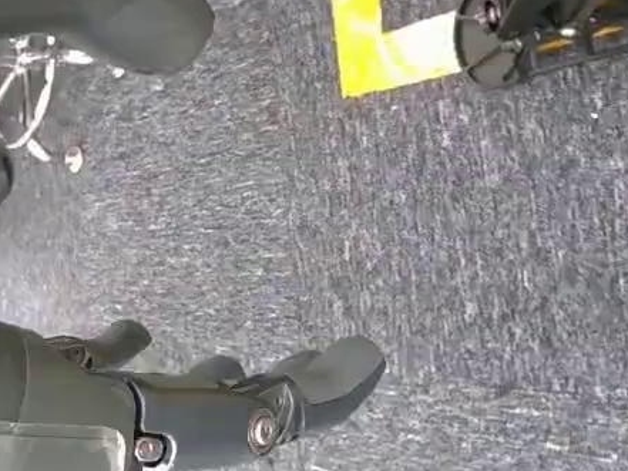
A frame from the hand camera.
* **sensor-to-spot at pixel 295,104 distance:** 75.6 cm.
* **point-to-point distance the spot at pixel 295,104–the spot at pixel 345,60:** 8.4 cm.
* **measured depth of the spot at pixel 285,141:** 77.0 cm.
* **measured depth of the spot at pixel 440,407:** 67.6 cm.
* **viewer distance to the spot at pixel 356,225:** 71.8 cm.
